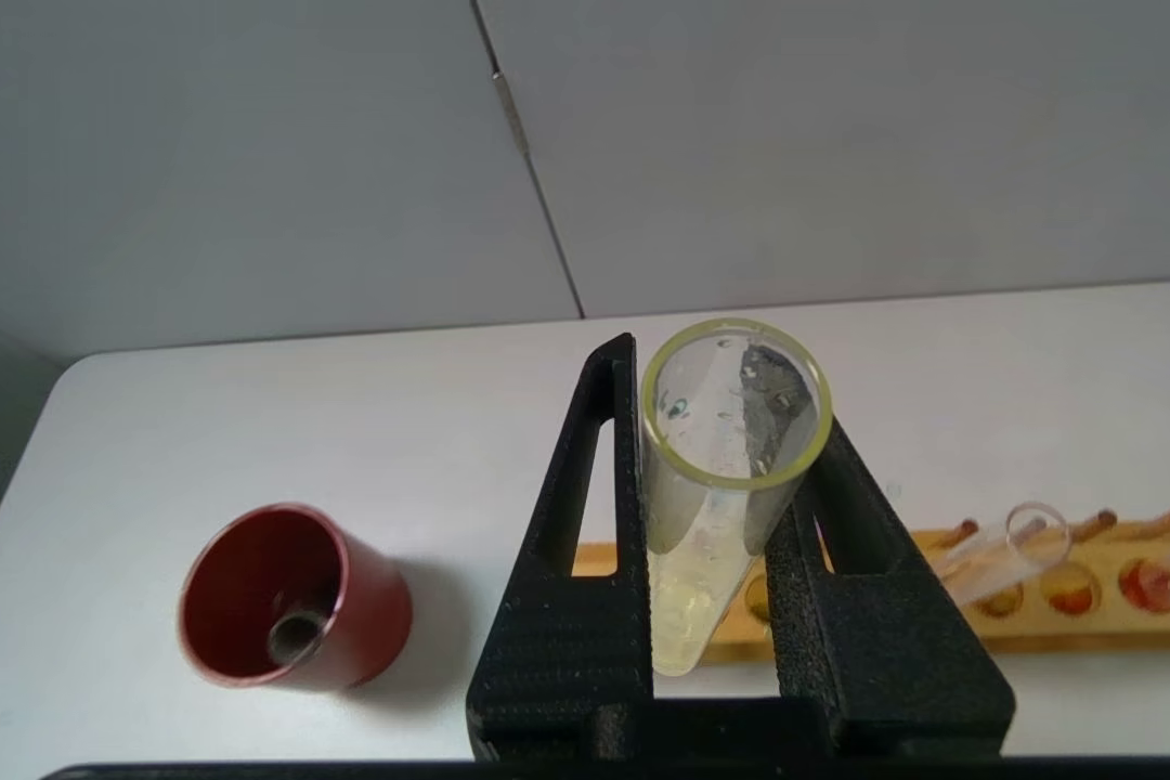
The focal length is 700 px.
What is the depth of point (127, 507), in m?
0.45
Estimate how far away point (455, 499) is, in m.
0.43
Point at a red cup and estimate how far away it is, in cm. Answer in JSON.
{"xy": [293, 597], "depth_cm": 39.0}
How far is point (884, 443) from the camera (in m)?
0.41
